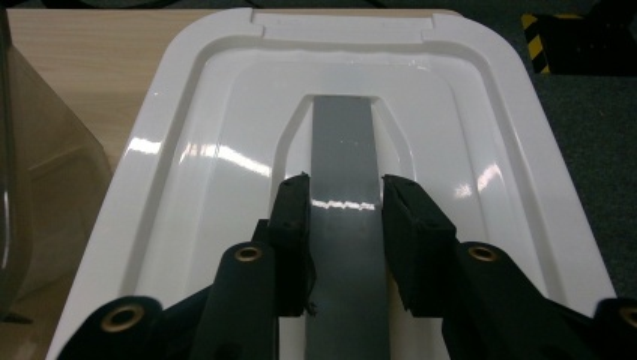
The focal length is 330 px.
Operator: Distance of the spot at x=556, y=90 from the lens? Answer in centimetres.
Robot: 113.8
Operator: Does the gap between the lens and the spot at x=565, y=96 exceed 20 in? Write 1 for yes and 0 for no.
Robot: 1
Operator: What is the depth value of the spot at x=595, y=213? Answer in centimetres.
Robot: 90.9
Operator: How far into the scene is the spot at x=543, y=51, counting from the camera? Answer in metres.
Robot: 1.204
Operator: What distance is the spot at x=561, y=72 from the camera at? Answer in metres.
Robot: 1.146
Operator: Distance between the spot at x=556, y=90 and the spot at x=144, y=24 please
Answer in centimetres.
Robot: 129.2
